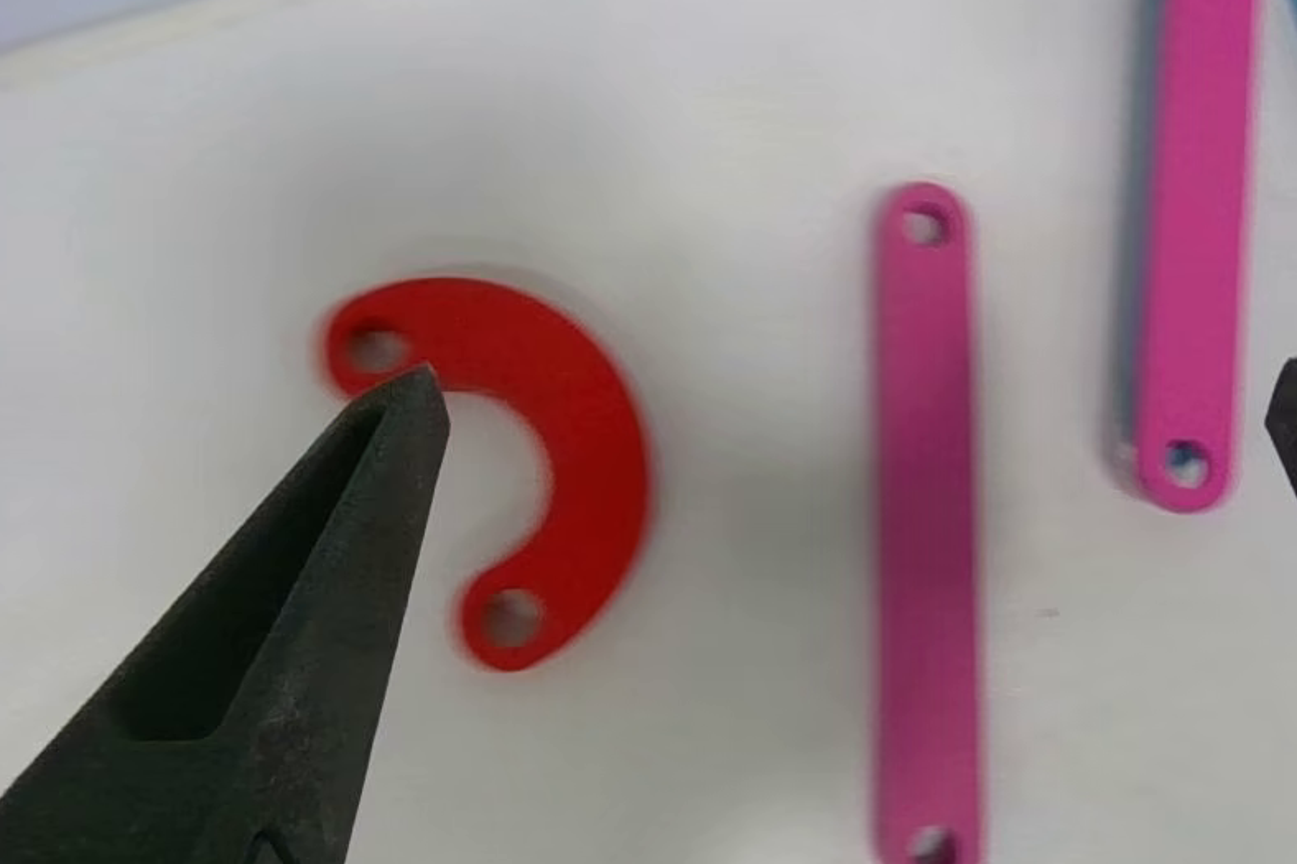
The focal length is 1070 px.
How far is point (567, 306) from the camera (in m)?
0.190
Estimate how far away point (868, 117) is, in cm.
20.8
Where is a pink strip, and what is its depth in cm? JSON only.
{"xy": [925, 517], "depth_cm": 19.0}
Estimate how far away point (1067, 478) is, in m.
0.203
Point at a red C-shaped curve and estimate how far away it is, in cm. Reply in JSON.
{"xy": [550, 432], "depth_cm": 18.3}
